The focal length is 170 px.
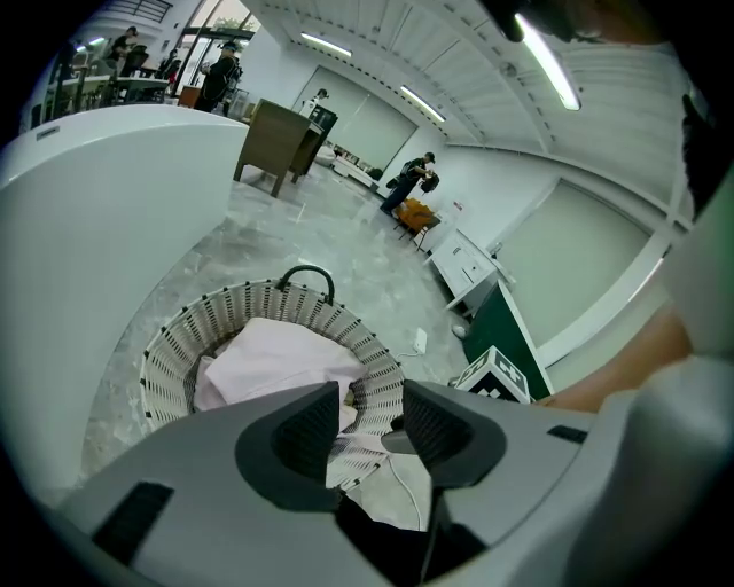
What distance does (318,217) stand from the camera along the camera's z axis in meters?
1.61

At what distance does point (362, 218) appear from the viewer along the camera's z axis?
2.48 metres

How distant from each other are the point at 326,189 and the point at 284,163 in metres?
1.42

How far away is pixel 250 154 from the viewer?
105.7 cm

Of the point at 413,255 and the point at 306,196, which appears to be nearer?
the point at 306,196

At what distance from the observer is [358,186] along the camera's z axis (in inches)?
181.73

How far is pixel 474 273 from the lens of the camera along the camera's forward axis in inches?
77.31

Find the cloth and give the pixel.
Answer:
(281,361)

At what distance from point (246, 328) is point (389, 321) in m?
0.94

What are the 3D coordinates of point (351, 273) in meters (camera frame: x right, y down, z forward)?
(-0.155, -0.167, 1.281)

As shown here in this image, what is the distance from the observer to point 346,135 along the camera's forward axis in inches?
162.14

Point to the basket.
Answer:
(178, 333)

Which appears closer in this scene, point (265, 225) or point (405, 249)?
point (265, 225)

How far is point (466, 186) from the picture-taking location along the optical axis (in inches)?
125.53

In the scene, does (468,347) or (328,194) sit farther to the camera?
(328,194)

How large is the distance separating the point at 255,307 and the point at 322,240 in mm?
1141

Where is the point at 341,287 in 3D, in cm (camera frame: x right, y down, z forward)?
(-19.9, -5.5, 109.9)

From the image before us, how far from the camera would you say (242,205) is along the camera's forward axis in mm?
1029

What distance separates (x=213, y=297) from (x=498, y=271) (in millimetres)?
2359
